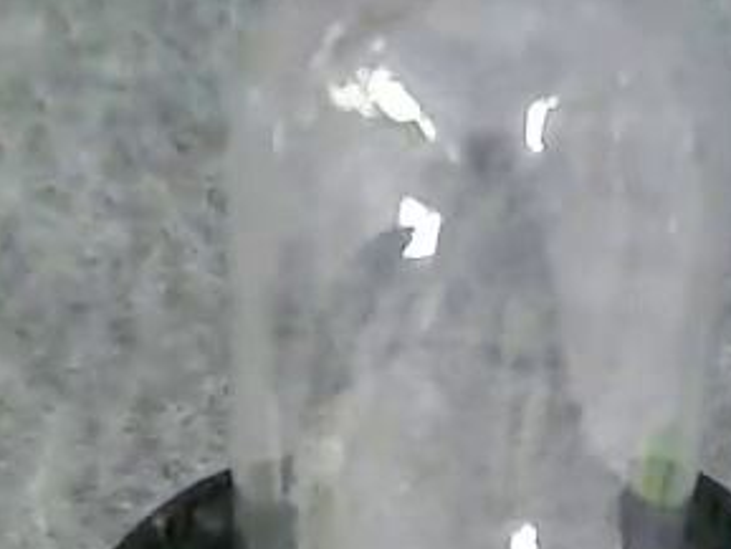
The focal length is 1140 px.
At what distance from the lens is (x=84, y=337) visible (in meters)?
0.137

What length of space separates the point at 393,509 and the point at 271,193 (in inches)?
1.53

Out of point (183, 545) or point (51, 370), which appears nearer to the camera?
point (183, 545)

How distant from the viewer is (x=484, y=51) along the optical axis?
0.116 meters

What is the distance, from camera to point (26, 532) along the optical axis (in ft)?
0.481

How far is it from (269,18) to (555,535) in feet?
0.219

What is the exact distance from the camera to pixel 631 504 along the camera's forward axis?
0.132 metres

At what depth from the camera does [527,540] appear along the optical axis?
0.132 meters

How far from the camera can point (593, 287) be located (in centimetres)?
12.3

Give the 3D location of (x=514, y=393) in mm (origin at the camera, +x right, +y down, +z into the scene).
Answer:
(17, 13, 126)

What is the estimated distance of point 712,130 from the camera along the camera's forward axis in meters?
0.122

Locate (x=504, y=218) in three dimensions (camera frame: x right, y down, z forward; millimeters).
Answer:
(15, -6, 120)

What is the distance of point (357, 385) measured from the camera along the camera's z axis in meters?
0.127

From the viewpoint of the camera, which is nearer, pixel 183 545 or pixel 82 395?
pixel 183 545

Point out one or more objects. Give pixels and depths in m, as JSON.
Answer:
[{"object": "gripped bottle", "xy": [481, 342], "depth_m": 0.125}]

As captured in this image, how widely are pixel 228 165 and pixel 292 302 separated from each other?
0.017 metres

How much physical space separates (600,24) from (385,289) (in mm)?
36
